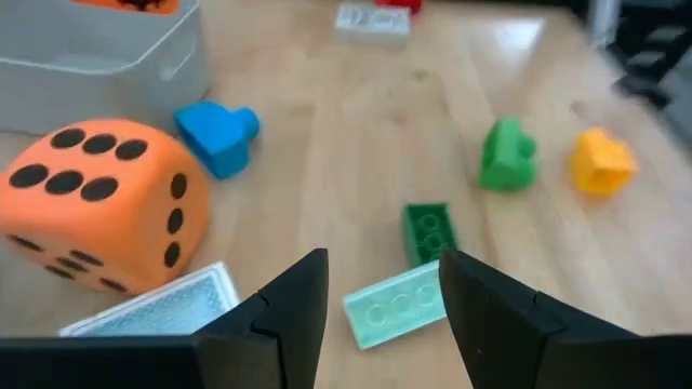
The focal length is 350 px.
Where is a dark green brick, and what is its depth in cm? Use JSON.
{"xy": [429, 229], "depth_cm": 24.3}
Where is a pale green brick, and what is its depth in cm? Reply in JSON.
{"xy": [395, 306], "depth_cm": 20.5}
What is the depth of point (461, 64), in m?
0.423
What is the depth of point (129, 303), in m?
0.199
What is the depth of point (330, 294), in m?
0.232
